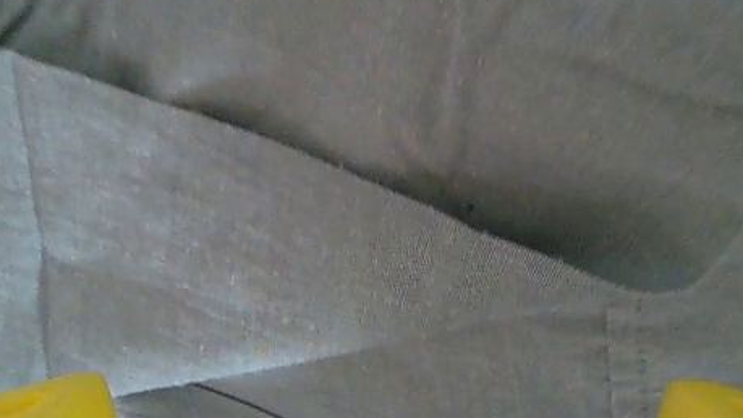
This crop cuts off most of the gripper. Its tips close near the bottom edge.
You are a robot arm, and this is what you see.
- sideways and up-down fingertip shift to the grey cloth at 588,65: right 3.3 cm, then up 4.3 cm
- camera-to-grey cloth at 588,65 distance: 10.3 cm
